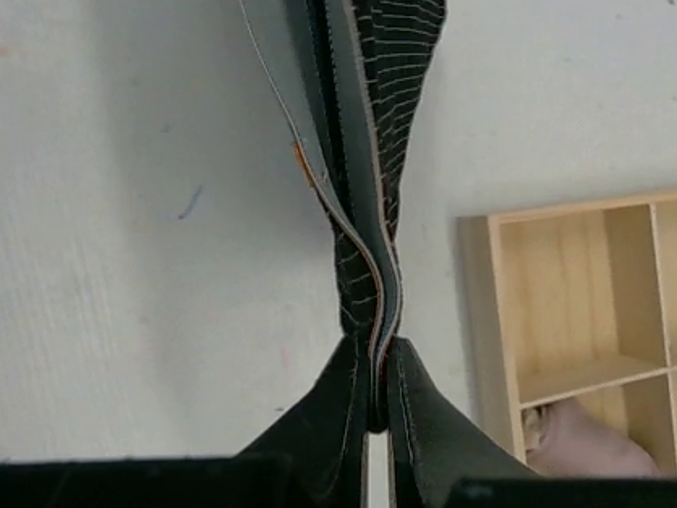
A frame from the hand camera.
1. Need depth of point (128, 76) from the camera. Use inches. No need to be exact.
14 in
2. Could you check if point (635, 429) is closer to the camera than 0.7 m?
yes
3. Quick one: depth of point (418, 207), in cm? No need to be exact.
40 cm
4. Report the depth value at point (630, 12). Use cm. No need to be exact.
43 cm
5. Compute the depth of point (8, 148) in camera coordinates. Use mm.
356 mm
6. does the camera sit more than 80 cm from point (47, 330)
no
